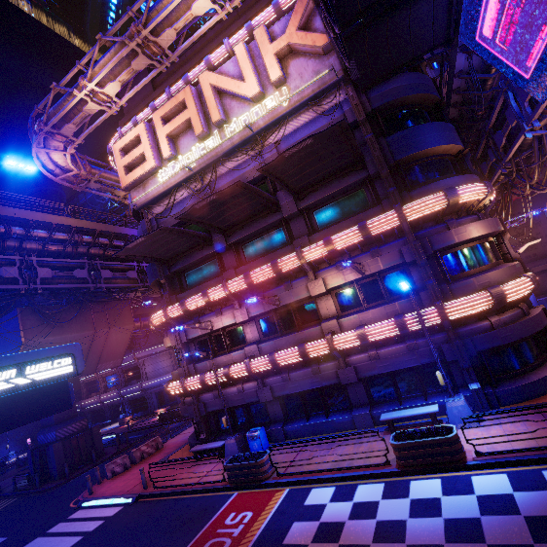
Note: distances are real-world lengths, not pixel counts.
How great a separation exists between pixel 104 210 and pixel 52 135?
3663cm

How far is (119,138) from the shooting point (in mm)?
22796

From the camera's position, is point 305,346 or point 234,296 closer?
point 305,346

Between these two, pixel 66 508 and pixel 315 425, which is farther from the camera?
pixel 66 508

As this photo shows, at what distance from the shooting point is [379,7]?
35.8ft

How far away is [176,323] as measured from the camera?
67.6ft

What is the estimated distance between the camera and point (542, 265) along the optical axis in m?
29.0

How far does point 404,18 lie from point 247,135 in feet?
29.2

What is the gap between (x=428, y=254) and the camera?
14.2m

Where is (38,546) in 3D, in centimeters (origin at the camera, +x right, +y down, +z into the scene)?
(-1097, 1274, 1471)

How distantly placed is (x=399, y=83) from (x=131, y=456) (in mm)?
28877

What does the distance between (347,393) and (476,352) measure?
20.8ft

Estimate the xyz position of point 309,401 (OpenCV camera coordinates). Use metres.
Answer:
(2.04, 7.14, 17.48)

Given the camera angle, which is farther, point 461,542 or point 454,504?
point 454,504

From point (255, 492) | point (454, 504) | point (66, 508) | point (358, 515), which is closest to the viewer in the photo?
point (454, 504)

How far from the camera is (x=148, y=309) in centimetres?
3697

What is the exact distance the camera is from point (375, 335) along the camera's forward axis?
1451 centimetres

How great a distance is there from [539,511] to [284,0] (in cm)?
2349

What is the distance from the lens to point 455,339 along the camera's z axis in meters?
13.7

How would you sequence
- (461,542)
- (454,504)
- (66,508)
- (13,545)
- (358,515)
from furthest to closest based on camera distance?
(66,508) > (13,545) > (358,515) > (454,504) > (461,542)

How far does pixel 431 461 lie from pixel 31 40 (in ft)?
290

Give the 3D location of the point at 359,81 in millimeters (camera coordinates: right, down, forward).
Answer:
(4066, -9076, 14578)

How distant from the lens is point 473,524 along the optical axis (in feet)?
25.9
